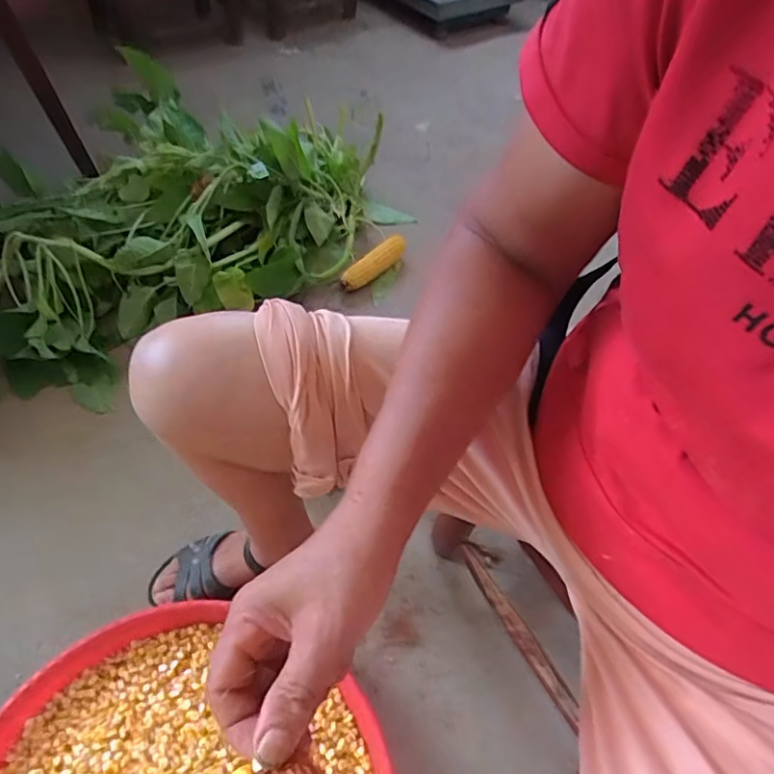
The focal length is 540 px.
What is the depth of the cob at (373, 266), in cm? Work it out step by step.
Endpoints: (343, 287), (405, 240)
True size ~ 16.2 cm
Size in pixels = sqrt((405 - 343)**2 + (287 - 240)**2) = 78 px
Distance from the camera = focal length * true size / size in pixels = 540 * 16.2 / 78 = 112.2 cm
